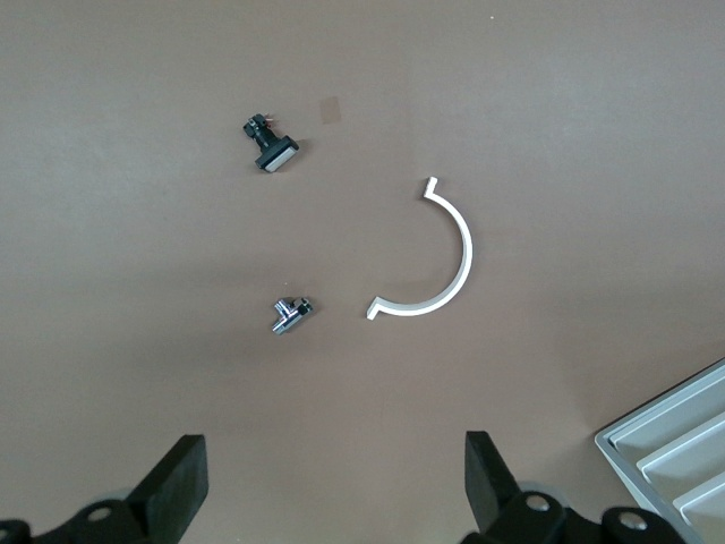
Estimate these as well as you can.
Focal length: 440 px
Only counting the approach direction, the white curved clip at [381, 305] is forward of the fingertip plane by 401 millimeters.
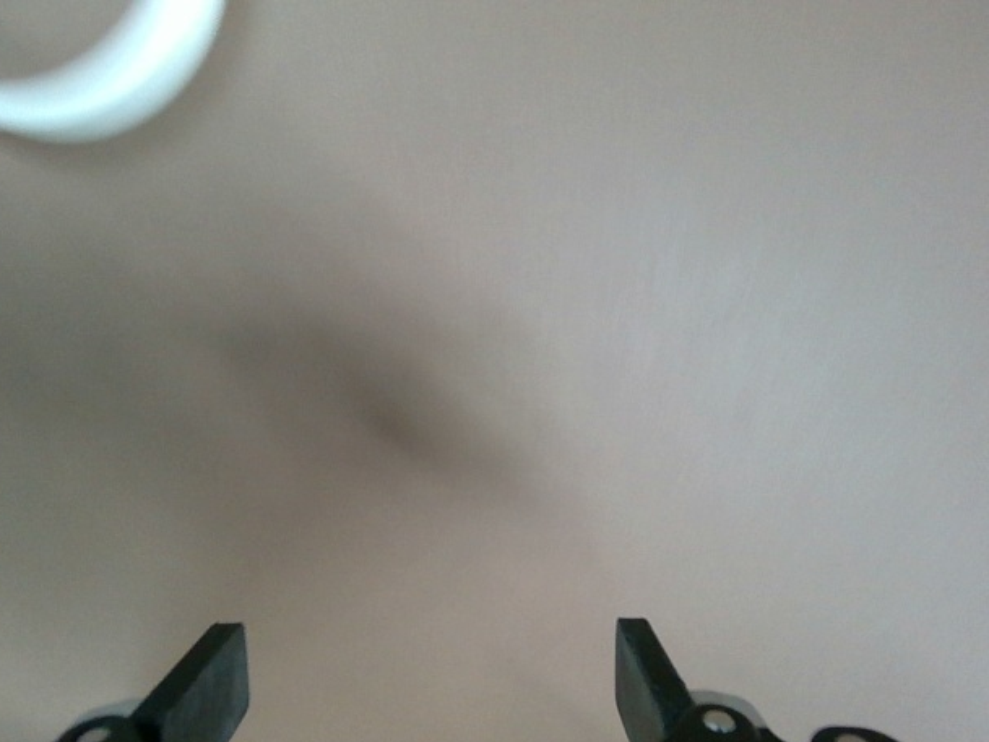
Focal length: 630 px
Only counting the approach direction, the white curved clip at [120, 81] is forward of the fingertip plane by 97 millimeters.
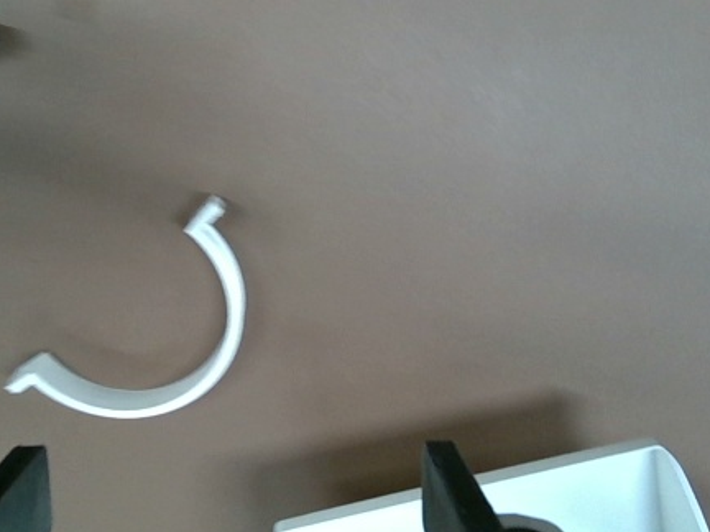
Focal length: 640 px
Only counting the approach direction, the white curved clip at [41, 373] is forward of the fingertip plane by 265 millimeters.
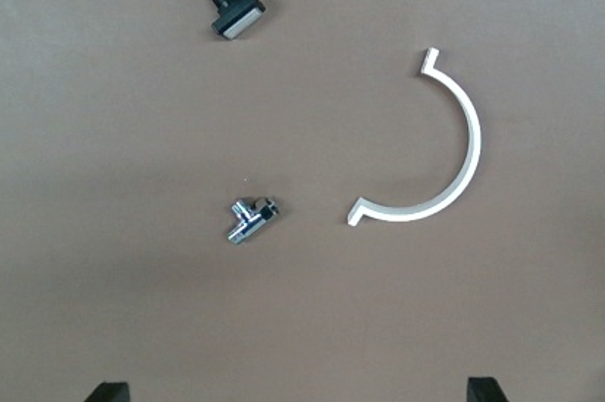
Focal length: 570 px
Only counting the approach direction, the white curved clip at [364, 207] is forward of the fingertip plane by 420 millimeters.
